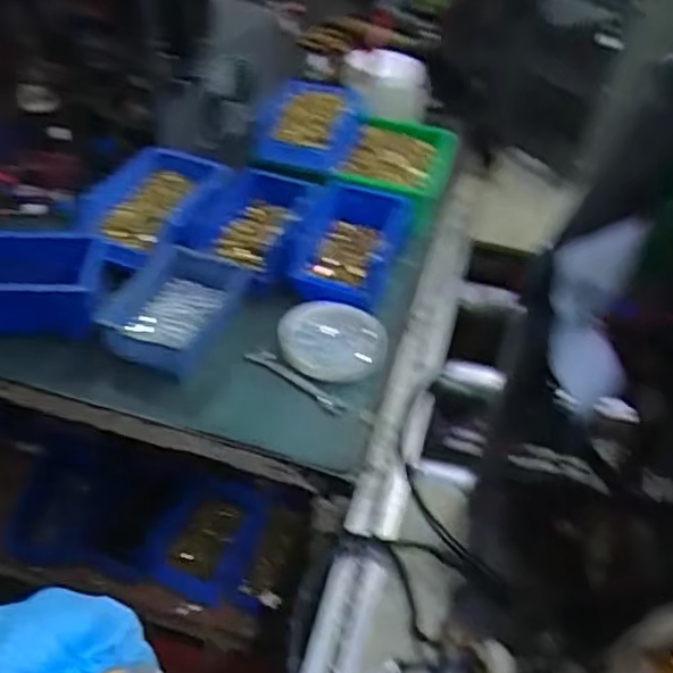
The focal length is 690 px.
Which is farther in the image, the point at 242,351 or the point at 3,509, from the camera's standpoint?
the point at 3,509

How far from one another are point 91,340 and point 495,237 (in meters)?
0.64

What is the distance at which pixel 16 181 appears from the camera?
0.93 meters

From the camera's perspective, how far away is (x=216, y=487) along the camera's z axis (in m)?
1.01

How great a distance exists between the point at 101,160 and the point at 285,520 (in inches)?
22.13

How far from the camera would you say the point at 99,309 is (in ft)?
2.27

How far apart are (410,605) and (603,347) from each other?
0.899 feet

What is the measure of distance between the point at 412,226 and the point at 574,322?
18.35 inches

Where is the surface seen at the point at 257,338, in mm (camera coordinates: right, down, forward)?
(-86, 2, 754)

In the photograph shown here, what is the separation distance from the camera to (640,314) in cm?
44.7

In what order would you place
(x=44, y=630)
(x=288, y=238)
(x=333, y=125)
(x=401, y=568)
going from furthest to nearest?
(x=333, y=125) > (x=288, y=238) > (x=401, y=568) > (x=44, y=630)

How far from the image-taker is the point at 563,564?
0.53 metres

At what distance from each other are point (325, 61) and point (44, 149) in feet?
2.26

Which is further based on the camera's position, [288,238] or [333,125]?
[333,125]

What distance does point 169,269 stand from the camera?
795mm

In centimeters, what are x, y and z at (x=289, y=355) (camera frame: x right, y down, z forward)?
(-5.1, 2.0, 75.3)

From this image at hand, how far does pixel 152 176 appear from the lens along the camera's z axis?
901 mm

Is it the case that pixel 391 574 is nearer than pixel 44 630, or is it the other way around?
pixel 44 630

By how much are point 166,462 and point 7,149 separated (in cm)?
50.4

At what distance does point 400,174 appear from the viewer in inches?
38.47

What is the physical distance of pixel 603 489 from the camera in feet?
1.71

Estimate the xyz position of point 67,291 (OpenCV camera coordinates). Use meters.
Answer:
(-0.264, -0.044, 0.682)

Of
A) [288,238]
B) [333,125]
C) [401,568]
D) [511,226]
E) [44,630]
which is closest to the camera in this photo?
[44,630]
